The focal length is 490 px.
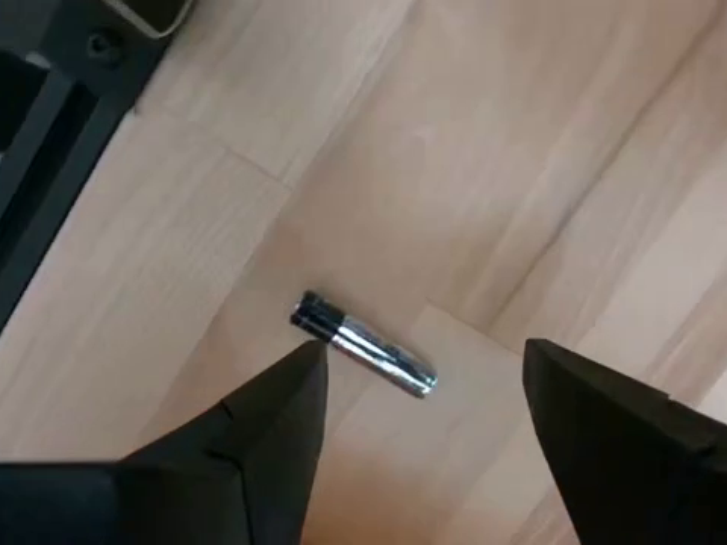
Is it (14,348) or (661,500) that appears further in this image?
(14,348)

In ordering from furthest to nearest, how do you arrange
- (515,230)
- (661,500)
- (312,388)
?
(515,230) > (312,388) > (661,500)

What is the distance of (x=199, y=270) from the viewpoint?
0.111 m

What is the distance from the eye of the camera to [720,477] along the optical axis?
52mm

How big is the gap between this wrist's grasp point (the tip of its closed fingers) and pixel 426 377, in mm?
15

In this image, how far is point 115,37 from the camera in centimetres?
10.2

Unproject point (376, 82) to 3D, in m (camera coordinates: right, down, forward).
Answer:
(0.003, -0.041, 0.106)

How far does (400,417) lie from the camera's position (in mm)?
123

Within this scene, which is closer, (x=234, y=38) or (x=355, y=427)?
(x=234, y=38)

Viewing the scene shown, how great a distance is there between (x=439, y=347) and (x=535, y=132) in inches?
2.19

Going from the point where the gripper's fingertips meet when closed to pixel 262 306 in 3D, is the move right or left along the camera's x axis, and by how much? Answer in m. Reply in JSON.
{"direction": "left", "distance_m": 0.038}

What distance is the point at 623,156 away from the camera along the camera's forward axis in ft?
0.380

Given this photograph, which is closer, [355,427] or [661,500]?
[661,500]

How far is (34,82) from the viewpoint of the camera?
103 millimetres

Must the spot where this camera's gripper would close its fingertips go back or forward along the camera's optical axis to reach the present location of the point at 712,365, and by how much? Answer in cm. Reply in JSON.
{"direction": "forward", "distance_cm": 2.2}

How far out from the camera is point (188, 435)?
0.212 ft

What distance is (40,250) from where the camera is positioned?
0.109m

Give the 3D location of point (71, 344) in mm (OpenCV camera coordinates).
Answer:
(-66, 16, 113)

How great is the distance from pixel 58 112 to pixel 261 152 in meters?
0.043

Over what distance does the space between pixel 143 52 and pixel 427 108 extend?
0.061m

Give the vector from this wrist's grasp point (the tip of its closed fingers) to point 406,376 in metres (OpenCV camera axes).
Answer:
(-0.003, 0.007, 0.012)

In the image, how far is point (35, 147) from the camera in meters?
0.105

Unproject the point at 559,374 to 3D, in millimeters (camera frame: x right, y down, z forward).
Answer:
(36, 19, 88)

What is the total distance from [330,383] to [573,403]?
0.058 meters

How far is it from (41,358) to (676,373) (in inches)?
6.29

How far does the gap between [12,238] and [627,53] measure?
0.146 metres

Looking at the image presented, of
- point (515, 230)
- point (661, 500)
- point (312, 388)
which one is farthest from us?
point (515, 230)
